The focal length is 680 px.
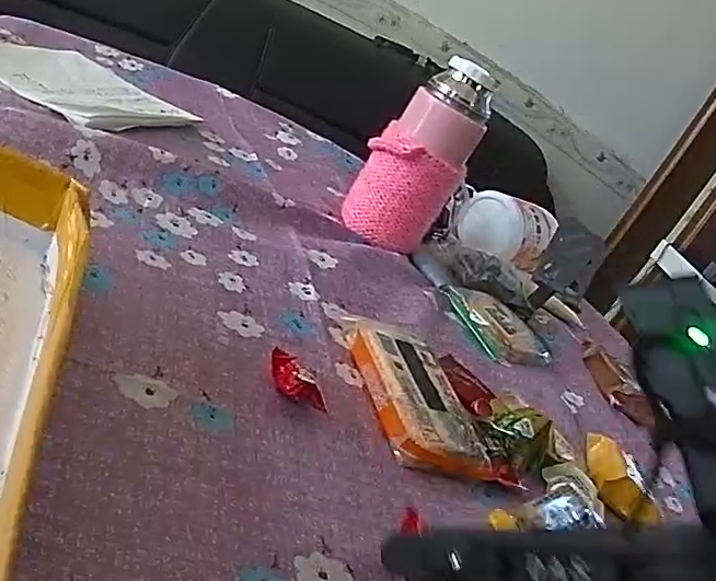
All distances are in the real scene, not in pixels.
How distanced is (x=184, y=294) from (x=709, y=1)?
2066 millimetres

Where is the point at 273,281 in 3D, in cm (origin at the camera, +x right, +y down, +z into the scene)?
(-5.3, -0.6, 42.4)

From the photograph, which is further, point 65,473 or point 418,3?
point 418,3

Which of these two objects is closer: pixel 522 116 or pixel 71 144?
pixel 71 144

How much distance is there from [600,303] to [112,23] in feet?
4.713

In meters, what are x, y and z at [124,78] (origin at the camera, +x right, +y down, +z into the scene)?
(-0.231, -0.231, 0.654)

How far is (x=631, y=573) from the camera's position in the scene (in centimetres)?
17.2

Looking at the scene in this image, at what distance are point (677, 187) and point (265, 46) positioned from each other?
3.697 ft

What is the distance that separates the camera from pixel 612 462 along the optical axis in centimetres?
45.8

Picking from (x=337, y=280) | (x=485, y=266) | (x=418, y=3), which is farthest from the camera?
(x=418, y=3)

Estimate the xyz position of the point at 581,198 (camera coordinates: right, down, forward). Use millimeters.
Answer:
(692, -306, 2009)

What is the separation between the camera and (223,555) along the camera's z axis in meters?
0.223

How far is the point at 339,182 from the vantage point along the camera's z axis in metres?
0.696

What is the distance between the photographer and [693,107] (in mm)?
1921

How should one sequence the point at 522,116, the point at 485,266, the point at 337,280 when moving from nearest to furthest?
1. the point at 337,280
2. the point at 485,266
3. the point at 522,116

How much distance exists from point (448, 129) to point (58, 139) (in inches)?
12.13

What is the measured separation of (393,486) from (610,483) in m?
0.200

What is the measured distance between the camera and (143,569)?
7.79 inches

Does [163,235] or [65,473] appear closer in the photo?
[65,473]

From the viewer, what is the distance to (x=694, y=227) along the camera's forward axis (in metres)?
1.539

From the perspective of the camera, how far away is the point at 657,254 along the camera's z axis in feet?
4.998

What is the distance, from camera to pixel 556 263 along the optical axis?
2.061 ft

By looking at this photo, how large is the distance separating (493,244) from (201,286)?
0.428m
